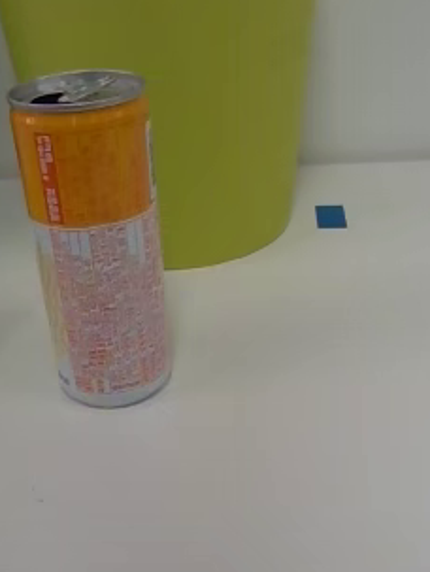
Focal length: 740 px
The distance separating the upright orange can at column 99, row 240 and pixel column 419, row 487 is roughly 0.154 m.
The distance separating pixel column 70, row 533 and pixel column 412, row 82 is roughly 0.442 m.
The distance separating pixel column 359, row 435 and pixel column 429, row 325 is roughly 0.099 m.
The distance separating pixel column 281, row 223 and pixel column 27, row 2 is roughly 0.196 m.
Comparing pixel column 412, row 82 and the upright orange can at column 99, row 240, the smaller distance from the camera belongs to the upright orange can at column 99, row 240.
Of pixel column 27, row 2 and pixel column 70, row 533, the more remote from the camera is pixel column 27, row 2.
